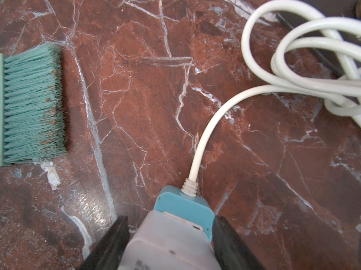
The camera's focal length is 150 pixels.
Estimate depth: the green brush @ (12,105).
The camera is 6.0 inches from the green brush @ (12,105).
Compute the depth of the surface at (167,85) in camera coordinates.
Around 6.6 inches.
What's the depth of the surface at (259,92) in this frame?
Approximately 6.3 inches.
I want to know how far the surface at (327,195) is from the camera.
I'd say 6.0 inches.
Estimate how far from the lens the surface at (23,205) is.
I'd say 5.7 inches.
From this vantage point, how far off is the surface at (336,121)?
I'd estimate 6.5 inches.
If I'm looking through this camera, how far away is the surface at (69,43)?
6.8 inches.
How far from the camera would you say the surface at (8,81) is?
6.2 inches, roughly.
